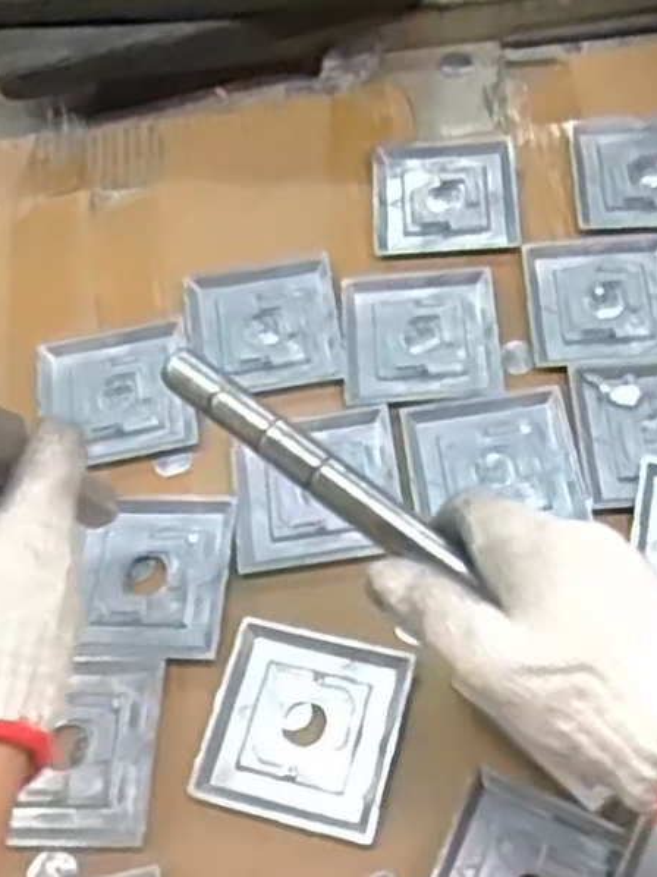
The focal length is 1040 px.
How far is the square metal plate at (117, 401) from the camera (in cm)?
61.2
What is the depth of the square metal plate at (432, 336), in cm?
61.5
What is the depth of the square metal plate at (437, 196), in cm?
66.9
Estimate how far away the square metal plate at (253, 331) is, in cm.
62.6
